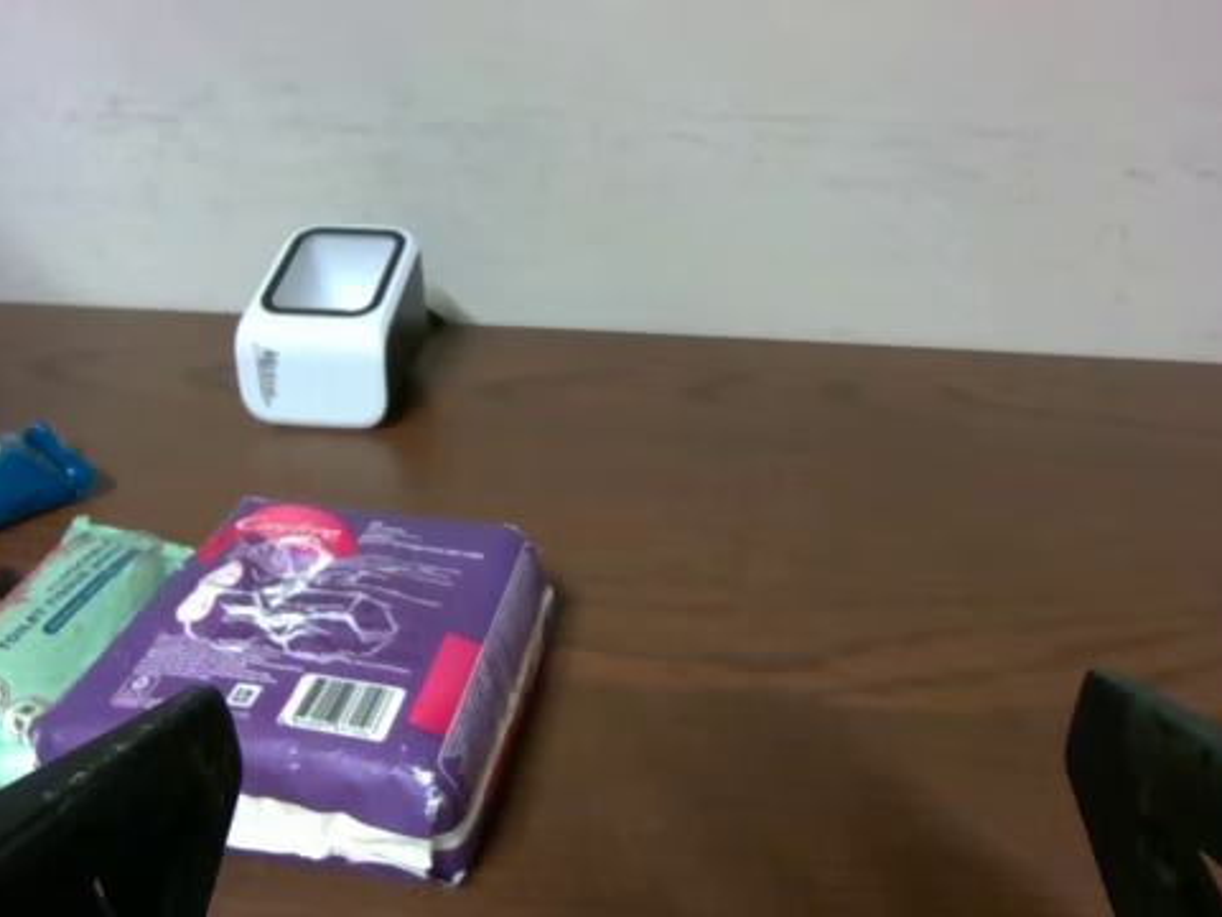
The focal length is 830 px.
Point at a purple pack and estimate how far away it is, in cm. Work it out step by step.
Pixel: (360, 620)
Opposite edges: (109, 648), (517, 709)
Apparent size = √((517 − 109)² + (709 − 648)²) = 413 px
True size ≈ 12.7 cm
Depth = focal length × true size ÷ apparent size = 830 × 12.7 ÷ 413 = 25.5 cm
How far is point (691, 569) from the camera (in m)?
0.377
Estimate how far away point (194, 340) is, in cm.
58.4
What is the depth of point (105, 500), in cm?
41.9
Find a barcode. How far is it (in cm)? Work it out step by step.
Pixel: (337, 704)
Opposite edges: (292, 698), (395, 715)
Apparent size = √((395 − 292)² + (715 − 698)²) = 104 px
True size ≈ 3.0 cm
Depth = focal length × true size ÷ apparent size = 830 × 3.0 ÷ 104 = 23.9 cm
